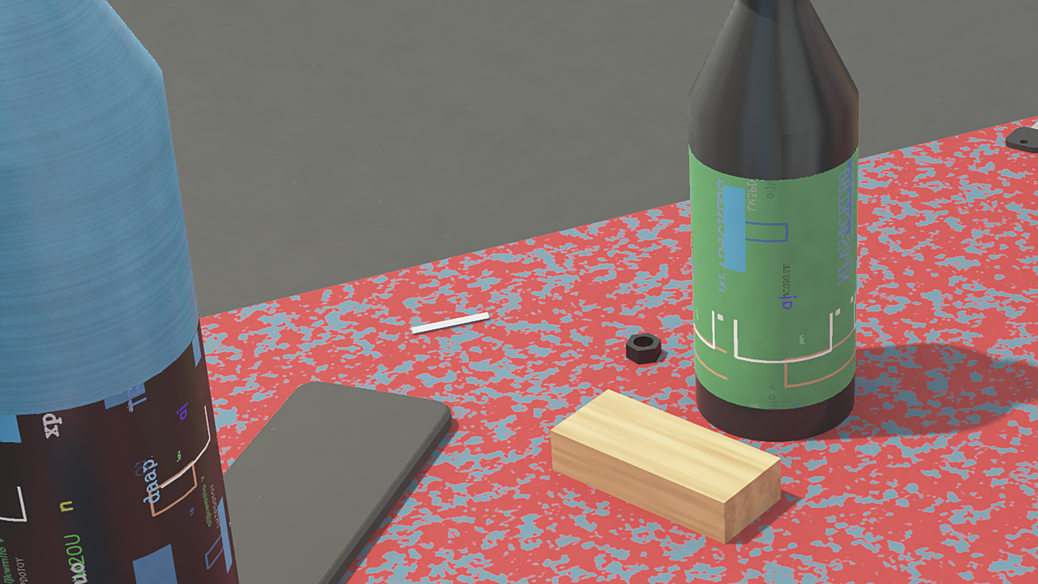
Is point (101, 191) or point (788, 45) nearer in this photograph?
point (101, 191)

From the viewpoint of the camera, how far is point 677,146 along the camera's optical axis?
2.50 meters

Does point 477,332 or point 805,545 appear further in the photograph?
point 477,332

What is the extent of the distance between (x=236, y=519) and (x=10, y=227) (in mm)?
256

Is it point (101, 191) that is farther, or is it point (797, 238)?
point (797, 238)

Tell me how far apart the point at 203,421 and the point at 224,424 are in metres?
0.23

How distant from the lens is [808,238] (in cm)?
85.6

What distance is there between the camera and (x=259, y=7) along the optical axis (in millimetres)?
2893

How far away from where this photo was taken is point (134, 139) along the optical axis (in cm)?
64.0

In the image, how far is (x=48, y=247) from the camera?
63.4 cm

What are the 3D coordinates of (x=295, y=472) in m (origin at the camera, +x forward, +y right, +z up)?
(0.886, -0.085, -0.068)

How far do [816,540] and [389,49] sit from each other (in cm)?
196.9

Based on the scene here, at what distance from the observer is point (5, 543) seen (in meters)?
0.68

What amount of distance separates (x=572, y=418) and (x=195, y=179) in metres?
1.66

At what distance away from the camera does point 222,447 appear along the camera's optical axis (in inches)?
36.18

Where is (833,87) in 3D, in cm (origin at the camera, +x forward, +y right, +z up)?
(83.9, 11.3, 7.3)

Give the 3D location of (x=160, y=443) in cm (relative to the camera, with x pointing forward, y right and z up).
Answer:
(68.1, -10.4, -4.4)

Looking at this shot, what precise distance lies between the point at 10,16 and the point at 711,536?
0.35 m

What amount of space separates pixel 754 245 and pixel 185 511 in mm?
258

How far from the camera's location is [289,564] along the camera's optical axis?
0.83 metres

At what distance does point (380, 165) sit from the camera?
8.194ft

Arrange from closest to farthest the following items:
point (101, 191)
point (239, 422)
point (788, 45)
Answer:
point (101, 191), point (788, 45), point (239, 422)

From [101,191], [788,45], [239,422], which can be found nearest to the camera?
[101,191]
